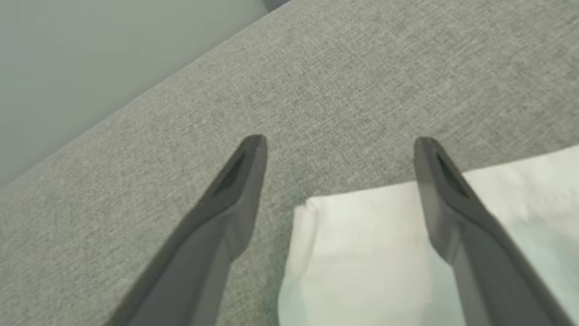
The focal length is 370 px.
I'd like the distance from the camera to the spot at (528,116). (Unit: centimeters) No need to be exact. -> Looks like 10 centimeters.
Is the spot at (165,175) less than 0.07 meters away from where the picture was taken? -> No
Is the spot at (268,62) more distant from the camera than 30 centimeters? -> No
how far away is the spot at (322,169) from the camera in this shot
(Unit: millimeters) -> It's 122 millimeters away.
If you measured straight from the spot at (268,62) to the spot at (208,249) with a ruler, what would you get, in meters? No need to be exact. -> Close to 0.10 meters.
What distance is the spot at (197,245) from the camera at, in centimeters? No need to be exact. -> That's 8 centimeters.
